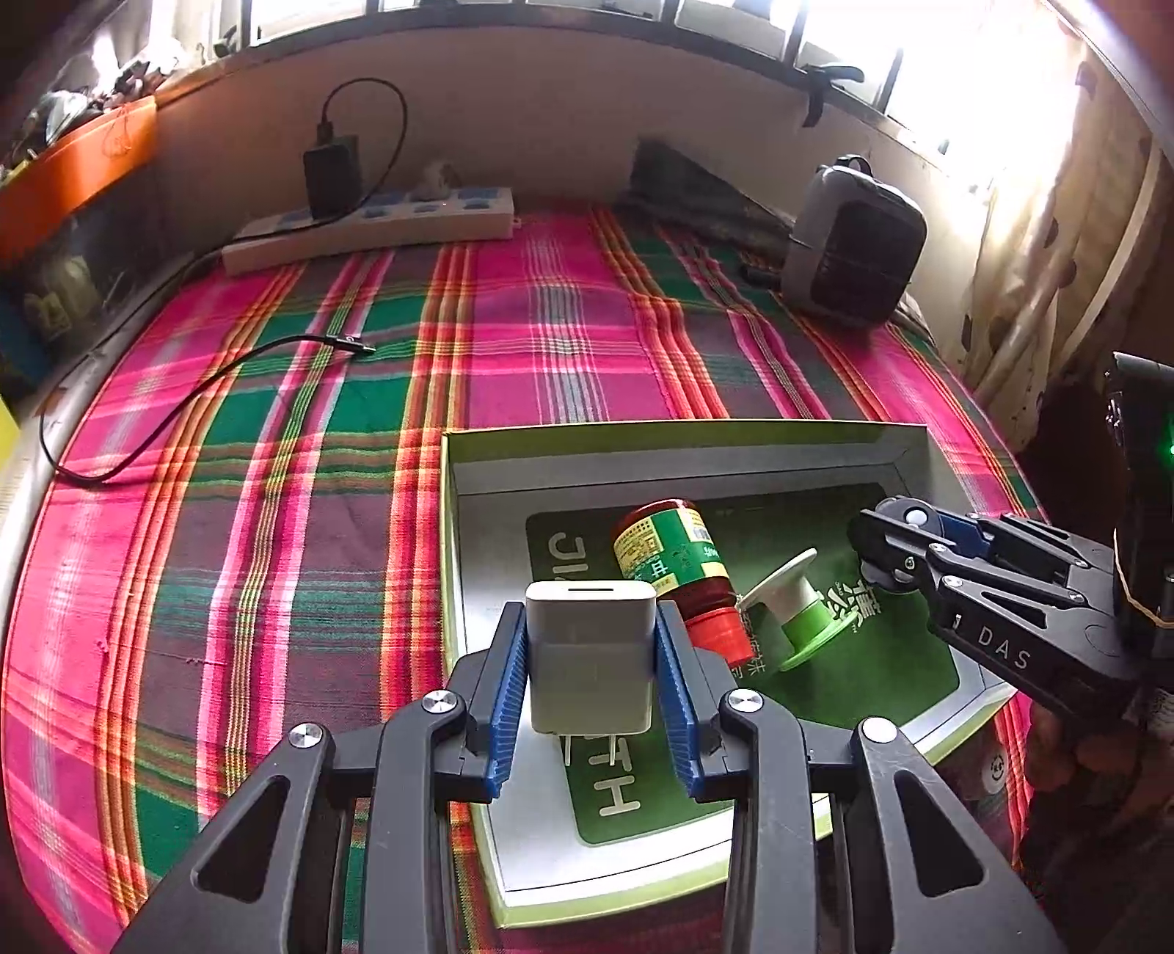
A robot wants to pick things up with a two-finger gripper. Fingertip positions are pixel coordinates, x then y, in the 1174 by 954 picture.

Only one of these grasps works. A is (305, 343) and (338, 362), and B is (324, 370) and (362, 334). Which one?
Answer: B

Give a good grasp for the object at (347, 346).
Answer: [[299, 377], [350, 329]]

